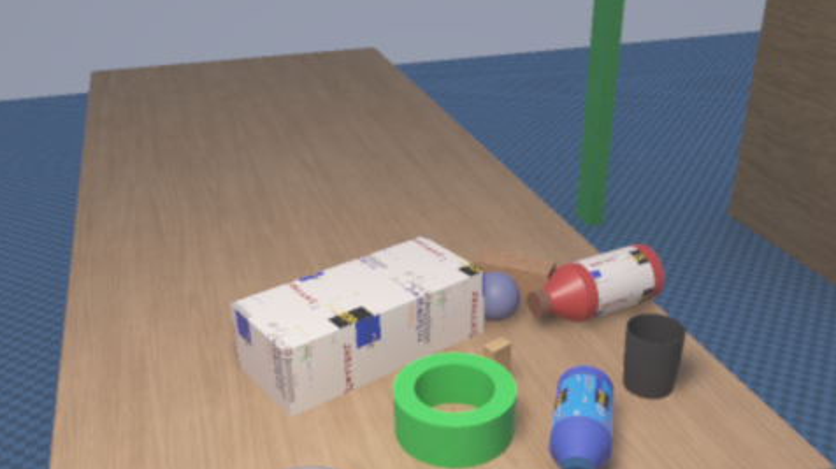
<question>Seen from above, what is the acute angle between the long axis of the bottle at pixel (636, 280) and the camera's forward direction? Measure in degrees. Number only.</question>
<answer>63</answer>
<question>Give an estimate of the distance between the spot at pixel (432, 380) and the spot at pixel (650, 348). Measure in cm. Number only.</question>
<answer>21.2</answer>
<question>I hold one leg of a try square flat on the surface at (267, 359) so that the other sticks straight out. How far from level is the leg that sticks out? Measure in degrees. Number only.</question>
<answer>0</answer>
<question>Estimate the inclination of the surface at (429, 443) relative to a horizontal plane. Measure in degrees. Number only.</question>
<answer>90</answer>
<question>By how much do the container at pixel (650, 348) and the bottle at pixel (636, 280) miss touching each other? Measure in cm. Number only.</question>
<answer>8.1</answer>
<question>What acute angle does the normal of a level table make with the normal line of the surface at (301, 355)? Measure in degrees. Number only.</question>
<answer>89</answer>
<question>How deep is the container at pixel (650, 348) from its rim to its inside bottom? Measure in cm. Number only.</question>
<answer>6.3</answer>
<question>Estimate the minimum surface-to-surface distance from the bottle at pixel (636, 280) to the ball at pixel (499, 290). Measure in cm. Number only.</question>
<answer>0.9</answer>
